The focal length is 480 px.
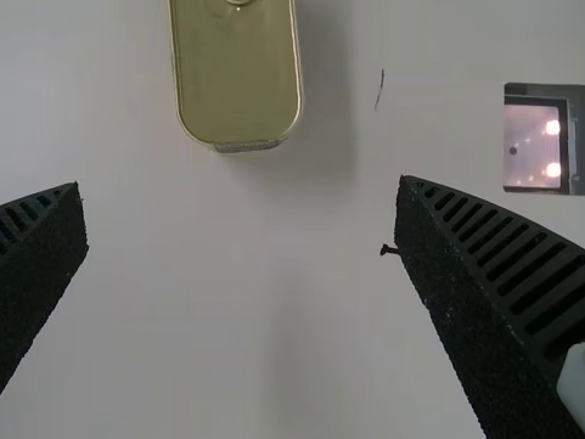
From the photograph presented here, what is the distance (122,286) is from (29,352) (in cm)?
6.2

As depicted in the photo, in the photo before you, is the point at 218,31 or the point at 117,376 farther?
the point at 117,376

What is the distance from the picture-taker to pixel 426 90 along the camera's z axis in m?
0.272

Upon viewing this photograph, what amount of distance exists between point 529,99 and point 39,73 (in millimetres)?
279

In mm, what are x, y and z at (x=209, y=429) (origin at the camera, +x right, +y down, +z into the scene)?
(-46, 116, 266)

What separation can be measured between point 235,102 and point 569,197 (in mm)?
200

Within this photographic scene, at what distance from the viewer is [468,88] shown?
0.273 metres

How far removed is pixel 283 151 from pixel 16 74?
155 mm

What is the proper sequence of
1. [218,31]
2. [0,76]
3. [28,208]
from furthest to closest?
1. [0,76]
2. [218,31]
3. [28,208]

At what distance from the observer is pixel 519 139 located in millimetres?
277

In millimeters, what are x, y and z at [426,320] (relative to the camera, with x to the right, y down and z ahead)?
(74, 56, 273)

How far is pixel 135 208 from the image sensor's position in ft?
0.854

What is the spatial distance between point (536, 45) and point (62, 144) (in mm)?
276

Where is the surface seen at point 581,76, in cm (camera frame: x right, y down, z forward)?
(16.8, -8.3, 27.9)

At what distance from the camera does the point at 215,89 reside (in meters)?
0.214

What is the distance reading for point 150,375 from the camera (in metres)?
0.263

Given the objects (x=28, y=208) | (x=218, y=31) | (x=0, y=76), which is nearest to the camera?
(x=28, y=208)

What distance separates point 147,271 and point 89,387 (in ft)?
0.233

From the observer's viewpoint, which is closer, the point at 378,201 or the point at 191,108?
the point at 191,108

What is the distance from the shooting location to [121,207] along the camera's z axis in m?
0.260

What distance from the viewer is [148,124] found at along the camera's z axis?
0.853 feet

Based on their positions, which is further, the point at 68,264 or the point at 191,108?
the point at 191,108

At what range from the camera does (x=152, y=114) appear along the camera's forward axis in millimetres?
260
